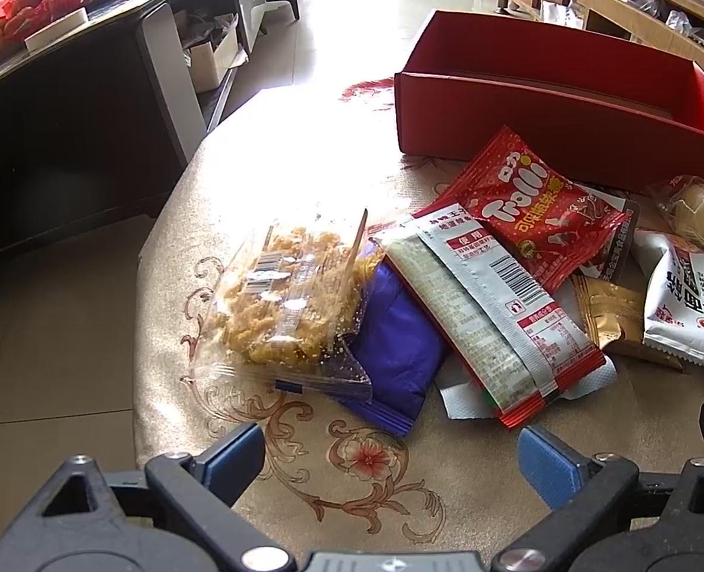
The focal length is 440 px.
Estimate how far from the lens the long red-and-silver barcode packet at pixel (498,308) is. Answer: 19.7 centimeters.
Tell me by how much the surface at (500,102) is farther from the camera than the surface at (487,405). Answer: 7.5 centimeters.
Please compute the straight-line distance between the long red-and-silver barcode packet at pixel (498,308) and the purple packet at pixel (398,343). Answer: 5.1 centimeters.
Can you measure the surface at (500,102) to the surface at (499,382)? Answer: 18.6 centimeters.
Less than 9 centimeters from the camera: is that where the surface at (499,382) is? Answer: No.
